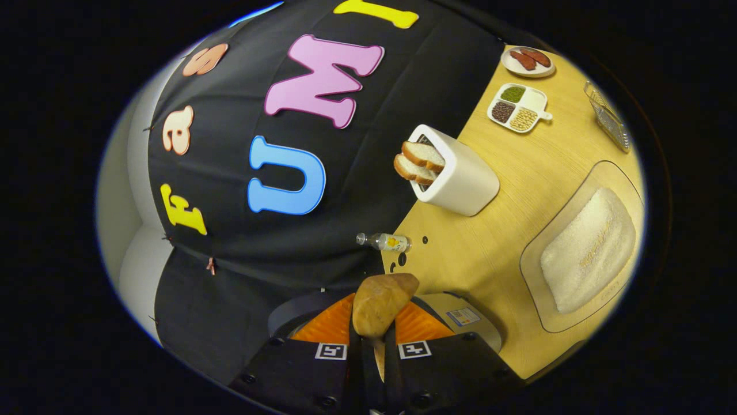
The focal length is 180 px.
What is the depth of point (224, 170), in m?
0.521
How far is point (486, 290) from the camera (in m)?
0.329
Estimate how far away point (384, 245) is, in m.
0.627
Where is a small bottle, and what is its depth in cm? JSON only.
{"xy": [382, 241], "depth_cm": 62.3}
